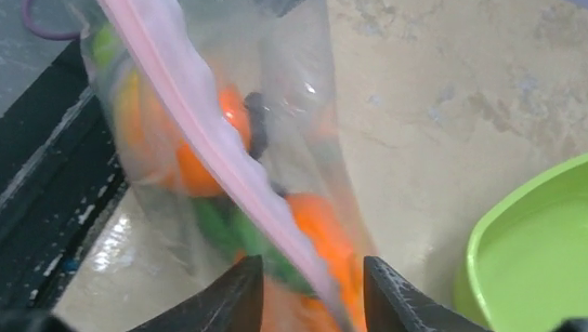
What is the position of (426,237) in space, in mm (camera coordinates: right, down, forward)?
(125, 67, 441)

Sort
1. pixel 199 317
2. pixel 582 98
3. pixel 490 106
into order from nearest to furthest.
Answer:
pixel 199 317, pixel 490 106, pixel 582 98

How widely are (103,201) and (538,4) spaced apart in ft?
2.107

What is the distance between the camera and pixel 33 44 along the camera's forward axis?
17.96 inches

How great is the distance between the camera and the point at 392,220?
444 millimetres

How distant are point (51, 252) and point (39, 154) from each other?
88 millimetres

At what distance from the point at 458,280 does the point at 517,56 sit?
36.4cm

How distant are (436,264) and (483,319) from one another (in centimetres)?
9.8

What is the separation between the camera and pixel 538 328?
41.3cm

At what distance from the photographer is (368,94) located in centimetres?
51.6

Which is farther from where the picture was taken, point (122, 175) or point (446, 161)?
point (446, 161)

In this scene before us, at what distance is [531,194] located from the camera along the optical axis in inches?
15.64

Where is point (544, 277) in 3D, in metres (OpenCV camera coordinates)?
(0.239, 0.107, 0.439)

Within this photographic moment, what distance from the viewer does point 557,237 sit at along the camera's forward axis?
18.27 inches

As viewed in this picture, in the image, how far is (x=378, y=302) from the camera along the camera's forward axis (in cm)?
9.9

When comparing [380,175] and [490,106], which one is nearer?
[380,175]

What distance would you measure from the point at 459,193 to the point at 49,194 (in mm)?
378

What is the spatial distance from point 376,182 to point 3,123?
0.337 m

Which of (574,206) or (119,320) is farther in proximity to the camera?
(574,206)

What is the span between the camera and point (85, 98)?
1.443 feet

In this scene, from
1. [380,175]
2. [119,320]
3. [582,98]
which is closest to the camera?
[119,320]

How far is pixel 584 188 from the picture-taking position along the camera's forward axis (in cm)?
46.7

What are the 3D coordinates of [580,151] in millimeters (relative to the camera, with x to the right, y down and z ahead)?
(338, -16, 534)
